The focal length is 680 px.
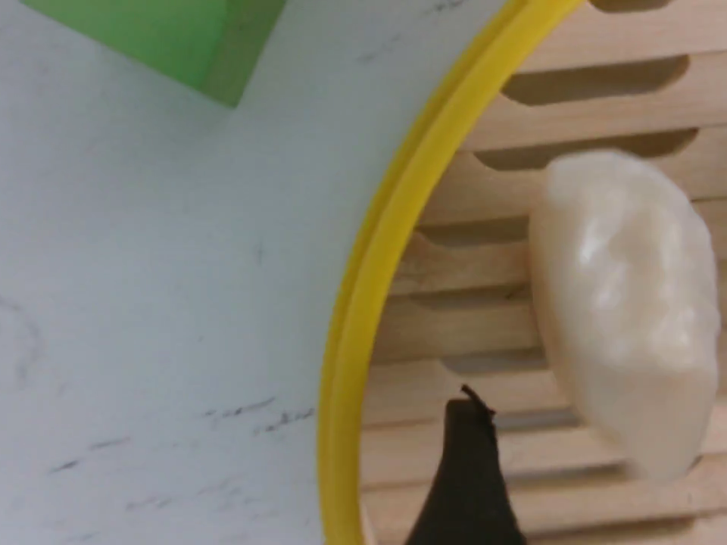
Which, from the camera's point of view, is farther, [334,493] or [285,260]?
[285,260]

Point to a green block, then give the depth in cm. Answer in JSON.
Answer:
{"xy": [172, 38], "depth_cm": 12.4}

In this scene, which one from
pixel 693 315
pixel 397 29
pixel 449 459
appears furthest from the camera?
pixel 397 29

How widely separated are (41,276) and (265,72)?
0.073 meters

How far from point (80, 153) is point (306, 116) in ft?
0.176

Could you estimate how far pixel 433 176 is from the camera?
3.77 inches

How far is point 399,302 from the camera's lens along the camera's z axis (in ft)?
0.441

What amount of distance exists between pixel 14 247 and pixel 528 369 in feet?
0.405

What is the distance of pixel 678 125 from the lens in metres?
0.131

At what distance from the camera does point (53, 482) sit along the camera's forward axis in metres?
0.175

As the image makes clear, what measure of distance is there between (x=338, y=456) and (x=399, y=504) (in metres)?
0.042

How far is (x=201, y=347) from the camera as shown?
0.557 feet

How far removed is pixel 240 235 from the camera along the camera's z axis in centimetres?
16.6

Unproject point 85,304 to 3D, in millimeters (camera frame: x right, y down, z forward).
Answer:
(-68, 8, 169)

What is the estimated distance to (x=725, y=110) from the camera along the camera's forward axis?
130mm

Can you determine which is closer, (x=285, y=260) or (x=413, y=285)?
(x=413, y=285)

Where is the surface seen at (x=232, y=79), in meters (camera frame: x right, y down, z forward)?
(-0.028, -0.041, 0.146)

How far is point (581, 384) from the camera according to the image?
0.134 metres
